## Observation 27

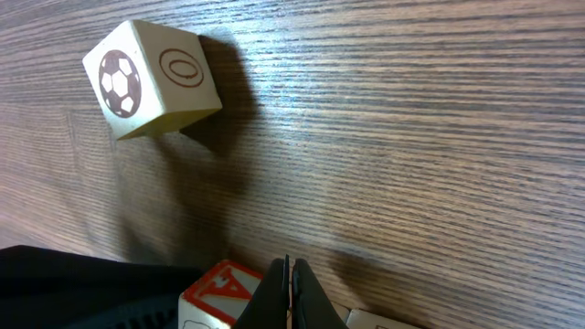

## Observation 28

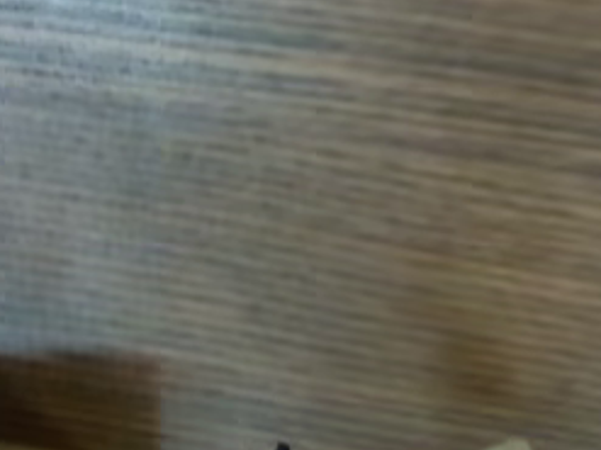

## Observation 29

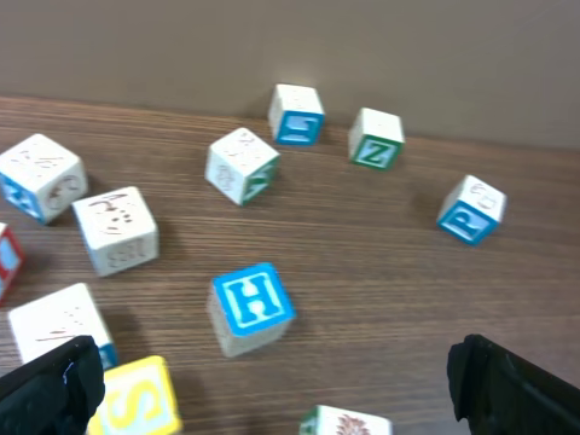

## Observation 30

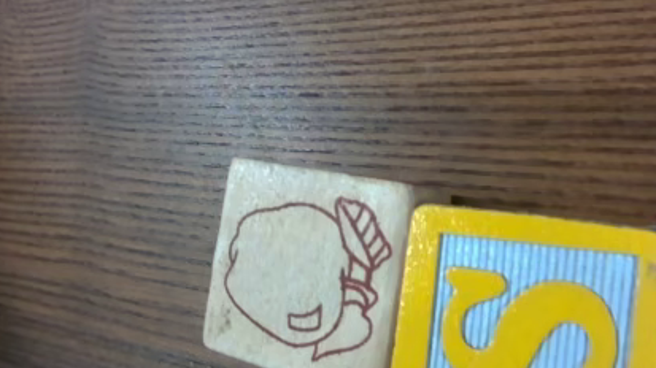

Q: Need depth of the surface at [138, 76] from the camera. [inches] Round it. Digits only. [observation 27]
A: 4
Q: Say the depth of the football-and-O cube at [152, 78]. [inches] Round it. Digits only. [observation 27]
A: 4
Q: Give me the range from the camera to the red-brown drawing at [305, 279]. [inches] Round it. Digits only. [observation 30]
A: 3
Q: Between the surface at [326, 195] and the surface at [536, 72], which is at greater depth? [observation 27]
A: surface at [326, 195]
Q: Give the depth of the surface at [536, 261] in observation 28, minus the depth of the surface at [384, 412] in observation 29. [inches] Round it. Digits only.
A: -3
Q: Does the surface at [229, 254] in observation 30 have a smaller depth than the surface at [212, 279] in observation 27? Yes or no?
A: yes
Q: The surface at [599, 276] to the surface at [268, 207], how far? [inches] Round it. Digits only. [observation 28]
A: 2
